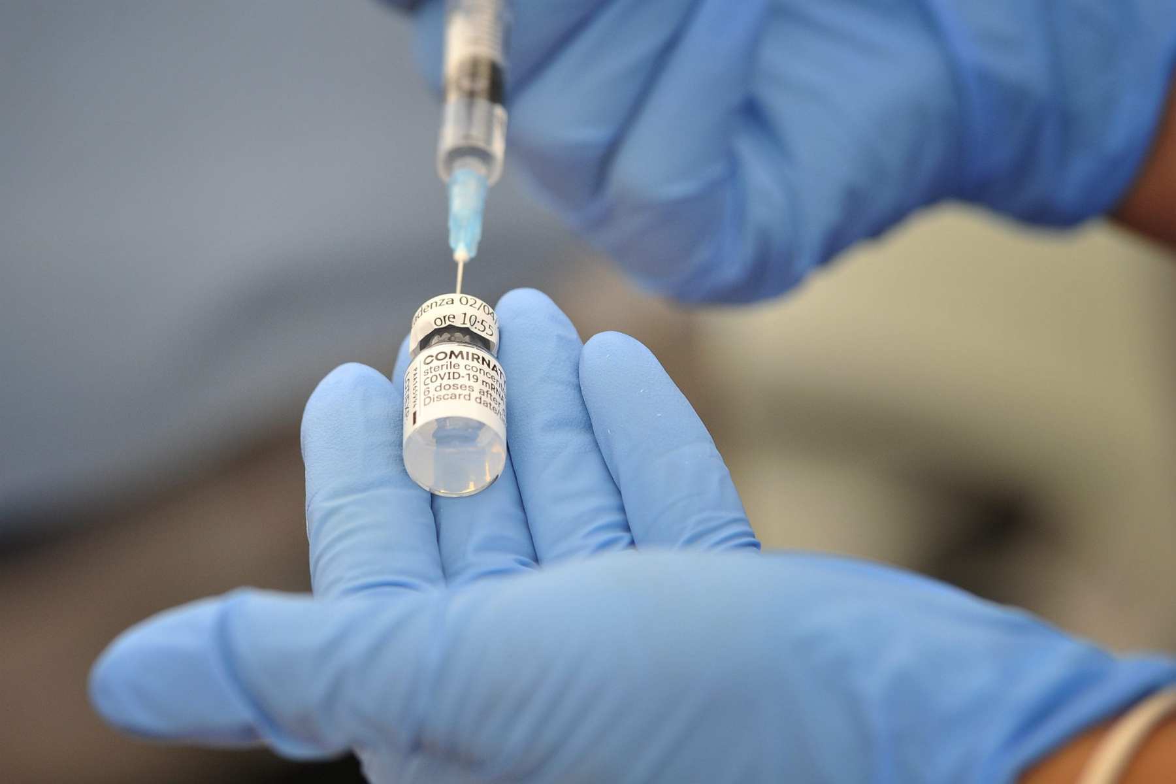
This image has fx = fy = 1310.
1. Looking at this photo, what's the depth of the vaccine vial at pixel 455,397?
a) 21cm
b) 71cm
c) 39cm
a
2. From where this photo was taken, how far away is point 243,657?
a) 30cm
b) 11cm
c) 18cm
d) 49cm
c
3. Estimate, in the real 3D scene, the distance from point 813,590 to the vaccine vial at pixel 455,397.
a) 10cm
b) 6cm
b
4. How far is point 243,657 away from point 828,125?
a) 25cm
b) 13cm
b
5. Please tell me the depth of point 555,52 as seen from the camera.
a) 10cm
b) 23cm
b
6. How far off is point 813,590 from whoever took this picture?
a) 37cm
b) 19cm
b
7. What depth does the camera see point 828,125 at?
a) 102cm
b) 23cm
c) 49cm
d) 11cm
b
